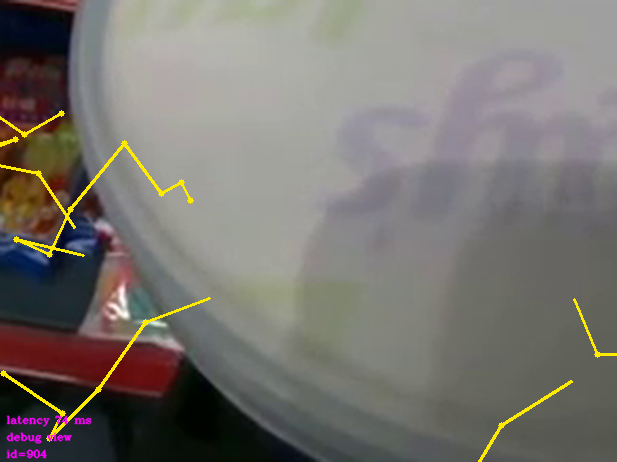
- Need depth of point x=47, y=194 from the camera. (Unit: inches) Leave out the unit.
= 29.1
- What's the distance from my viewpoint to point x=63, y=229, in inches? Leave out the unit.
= 28.9
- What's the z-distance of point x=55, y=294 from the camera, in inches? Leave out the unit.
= 28.4
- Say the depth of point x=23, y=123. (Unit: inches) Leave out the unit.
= 30.3
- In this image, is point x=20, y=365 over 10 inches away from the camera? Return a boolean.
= True
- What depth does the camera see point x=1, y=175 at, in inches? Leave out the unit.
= 29.4
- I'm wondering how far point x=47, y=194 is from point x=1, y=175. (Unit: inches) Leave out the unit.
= 1.6
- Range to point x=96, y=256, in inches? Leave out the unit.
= 29.0
